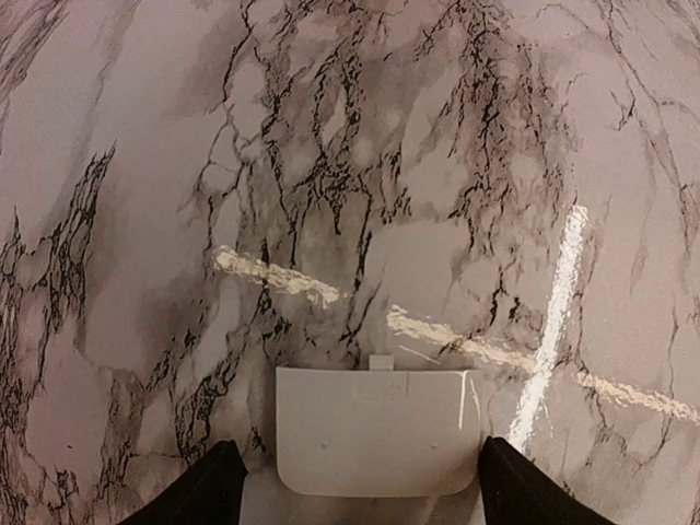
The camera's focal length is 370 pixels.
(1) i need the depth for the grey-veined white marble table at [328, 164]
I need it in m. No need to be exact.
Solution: 0.11 meters.
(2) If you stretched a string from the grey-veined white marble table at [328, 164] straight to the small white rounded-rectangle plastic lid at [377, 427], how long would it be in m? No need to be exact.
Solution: 0.08 meters.
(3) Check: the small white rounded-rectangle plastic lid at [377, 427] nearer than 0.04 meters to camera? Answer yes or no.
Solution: No.
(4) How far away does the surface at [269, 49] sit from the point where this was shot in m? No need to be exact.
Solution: 0.12 meters.
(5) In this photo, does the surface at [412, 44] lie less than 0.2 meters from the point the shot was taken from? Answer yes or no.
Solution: Yes.
